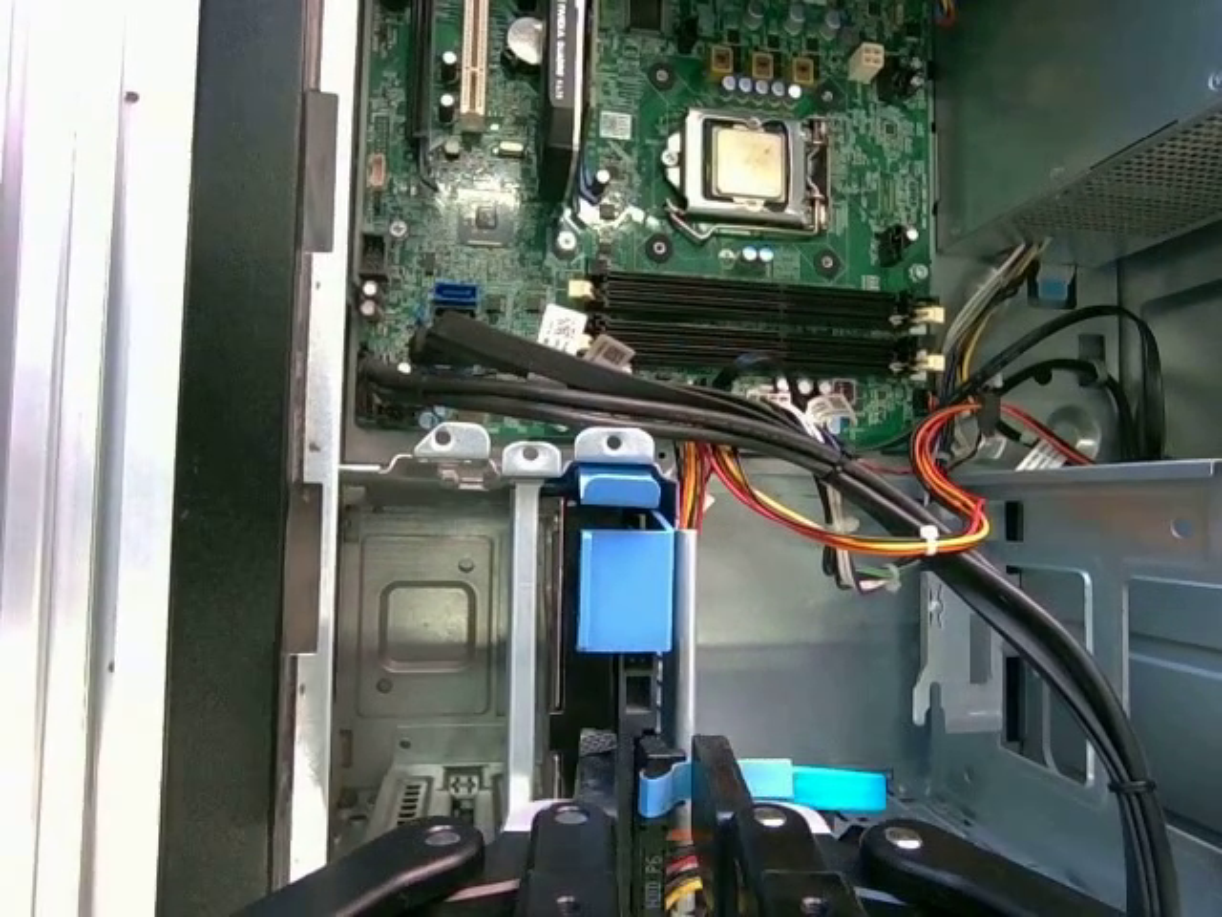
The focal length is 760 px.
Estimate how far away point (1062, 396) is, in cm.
35.4
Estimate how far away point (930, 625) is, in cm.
28.2
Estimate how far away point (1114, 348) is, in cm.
35.9
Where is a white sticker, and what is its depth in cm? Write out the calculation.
Position in the image: (562, 329)
Endpoints: (540, 321), (586, 336)
Span in the image = sqrt((586 - 540)^2 + (336 - 321)^2) = 48 px
Real span: about 1.5 cm
Distance = focal length * real span / span in the image = 760 * 1.5 / 48 = 23.8 cm
